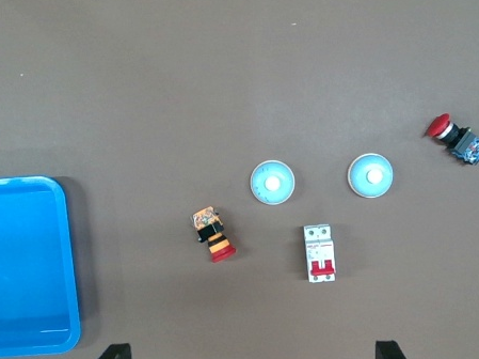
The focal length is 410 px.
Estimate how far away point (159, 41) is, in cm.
59.5
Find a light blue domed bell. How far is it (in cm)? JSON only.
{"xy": [369, 173], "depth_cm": 56.7}
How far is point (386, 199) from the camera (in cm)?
60.7
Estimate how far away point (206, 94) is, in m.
0.600
